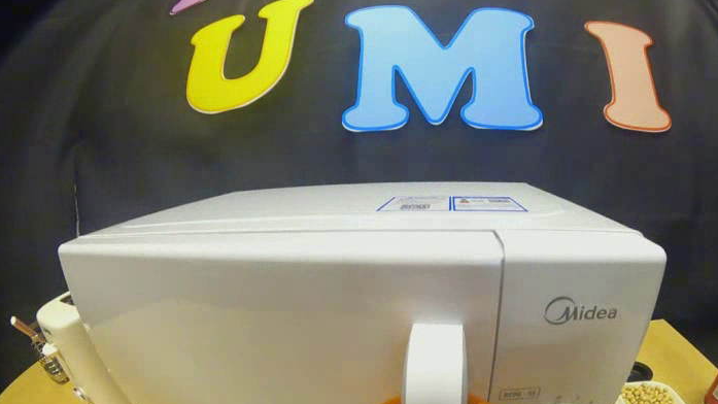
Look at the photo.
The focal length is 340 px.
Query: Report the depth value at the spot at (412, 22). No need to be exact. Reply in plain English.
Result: The camera is 55cm from the spot at (412, 22).
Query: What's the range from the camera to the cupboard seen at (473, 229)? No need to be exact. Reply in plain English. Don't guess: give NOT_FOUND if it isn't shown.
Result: NOT_FOUND
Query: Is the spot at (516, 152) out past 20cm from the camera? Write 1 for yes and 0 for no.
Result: 1
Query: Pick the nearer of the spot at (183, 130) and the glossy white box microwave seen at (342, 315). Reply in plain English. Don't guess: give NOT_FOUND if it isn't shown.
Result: The glossy white box microwave seen at (342, 315) is nearer the lens.
